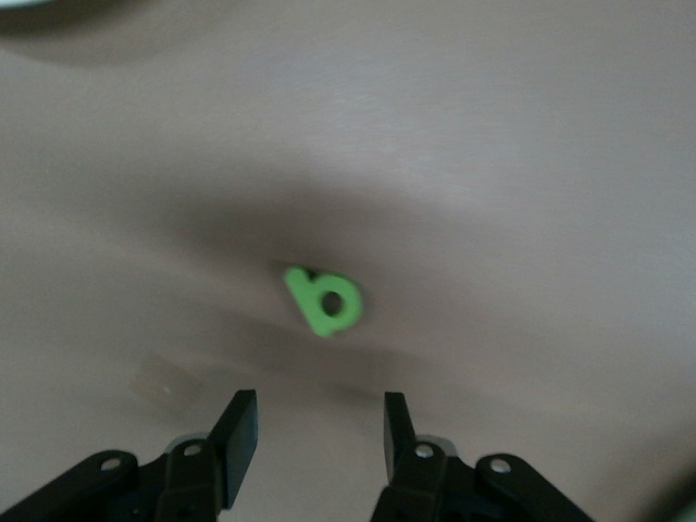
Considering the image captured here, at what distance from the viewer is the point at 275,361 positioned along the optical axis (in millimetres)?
191

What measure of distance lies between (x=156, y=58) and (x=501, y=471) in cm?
18.6

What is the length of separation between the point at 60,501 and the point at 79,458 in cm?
12.7

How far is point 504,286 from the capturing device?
18.7 cm

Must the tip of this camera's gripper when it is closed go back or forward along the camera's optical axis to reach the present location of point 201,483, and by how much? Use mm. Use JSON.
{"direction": "back", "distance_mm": 64}

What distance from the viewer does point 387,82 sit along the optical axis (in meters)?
0.169

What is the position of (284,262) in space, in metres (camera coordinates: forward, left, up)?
(0.183, 0.029, 0.000)

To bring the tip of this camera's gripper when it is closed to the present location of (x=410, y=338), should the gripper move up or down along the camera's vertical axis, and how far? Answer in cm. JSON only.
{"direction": "up", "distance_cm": 2.5}

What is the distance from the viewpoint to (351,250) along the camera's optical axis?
182 mm

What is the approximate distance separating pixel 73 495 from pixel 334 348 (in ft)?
0.364

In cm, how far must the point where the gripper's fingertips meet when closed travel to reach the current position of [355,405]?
3.5

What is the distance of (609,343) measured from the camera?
192 millimetres

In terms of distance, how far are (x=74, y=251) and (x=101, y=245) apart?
1.2cm

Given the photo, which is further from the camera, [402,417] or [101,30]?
[101,30]

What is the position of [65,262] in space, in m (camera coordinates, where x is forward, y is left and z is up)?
(0.180, 0.123, 0.000)

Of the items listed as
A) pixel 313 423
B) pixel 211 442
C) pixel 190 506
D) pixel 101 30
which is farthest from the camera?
pixel 313 423

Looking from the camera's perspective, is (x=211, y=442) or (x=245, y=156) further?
(x=245, y=156)

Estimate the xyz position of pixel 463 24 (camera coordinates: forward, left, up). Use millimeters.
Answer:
(165, -45, 94)

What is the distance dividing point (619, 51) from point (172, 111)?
182 millimetres

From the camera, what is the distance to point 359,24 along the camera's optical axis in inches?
6.48

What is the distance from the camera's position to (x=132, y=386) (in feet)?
0.628

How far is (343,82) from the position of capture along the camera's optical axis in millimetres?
169

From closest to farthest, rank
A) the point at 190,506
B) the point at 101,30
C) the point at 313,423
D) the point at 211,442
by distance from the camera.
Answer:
the point at 190,506, the point at 211,442, the point at 101,30, the point at 313,423

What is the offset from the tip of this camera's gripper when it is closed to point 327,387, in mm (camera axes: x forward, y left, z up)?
(30, 0, 2)

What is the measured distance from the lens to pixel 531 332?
0.191m

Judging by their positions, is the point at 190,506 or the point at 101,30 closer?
the point at 190,506

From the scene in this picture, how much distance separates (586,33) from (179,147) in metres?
0.171
